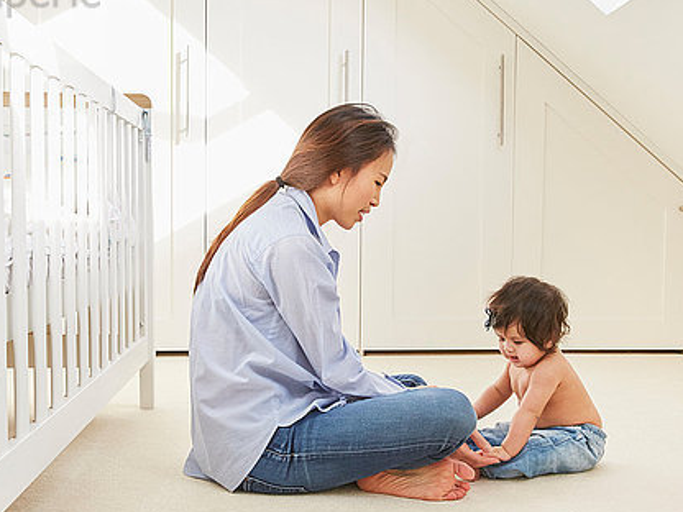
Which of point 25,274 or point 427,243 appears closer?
point 25,274

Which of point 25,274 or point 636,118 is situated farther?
point 636,118

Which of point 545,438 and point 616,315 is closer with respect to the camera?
point 545,438

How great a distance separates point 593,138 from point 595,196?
22 centimetres

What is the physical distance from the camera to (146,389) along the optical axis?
91.6 inches

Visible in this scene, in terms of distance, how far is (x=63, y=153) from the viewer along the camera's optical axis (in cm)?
153

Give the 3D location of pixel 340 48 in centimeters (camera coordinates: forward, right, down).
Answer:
(326, 0, -76)

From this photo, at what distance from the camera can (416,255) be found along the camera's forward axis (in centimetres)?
332

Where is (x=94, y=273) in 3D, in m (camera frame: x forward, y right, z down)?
(1.70, -0.48, 0.03)

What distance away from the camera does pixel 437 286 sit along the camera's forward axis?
10.9 feet

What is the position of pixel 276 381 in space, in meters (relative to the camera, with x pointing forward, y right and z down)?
(1.52, -0.11, 0.22)

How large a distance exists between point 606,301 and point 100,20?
216cm

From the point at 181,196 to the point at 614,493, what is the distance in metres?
2.08

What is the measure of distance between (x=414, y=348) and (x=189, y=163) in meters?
1.08

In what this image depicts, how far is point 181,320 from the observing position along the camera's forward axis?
10.6 feet

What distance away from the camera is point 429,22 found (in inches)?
130

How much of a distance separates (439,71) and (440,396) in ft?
6.79

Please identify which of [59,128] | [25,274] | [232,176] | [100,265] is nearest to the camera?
[25,274]

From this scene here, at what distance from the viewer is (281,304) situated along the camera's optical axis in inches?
58.5

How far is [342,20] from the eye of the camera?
128 inches

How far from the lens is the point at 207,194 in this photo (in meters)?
3.24

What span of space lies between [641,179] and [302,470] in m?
2.34

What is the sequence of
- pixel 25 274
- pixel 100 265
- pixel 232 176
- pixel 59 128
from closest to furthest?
pixel 25 274
pixel 59 128
pixel 100 265
pixel 232 176
